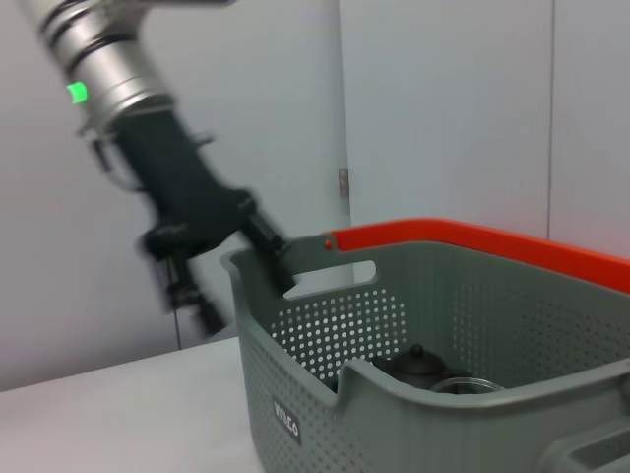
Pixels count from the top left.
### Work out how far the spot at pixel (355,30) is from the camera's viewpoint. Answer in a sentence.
The camera is separated from the spot at pixel (355,30) by 73.8 centimeters.

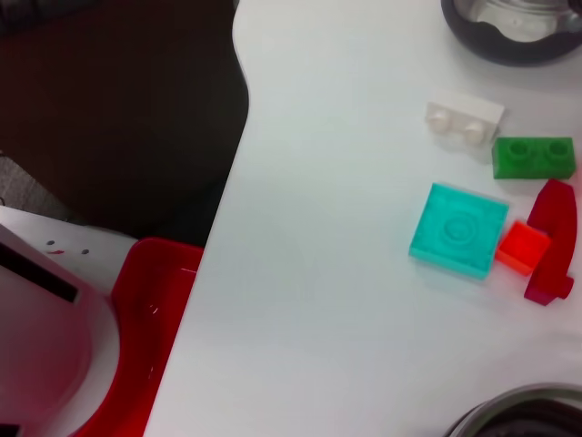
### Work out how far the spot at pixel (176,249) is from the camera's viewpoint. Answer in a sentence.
The camera is separated from the spot at pixel (176,249) by 70.1 centimeters.

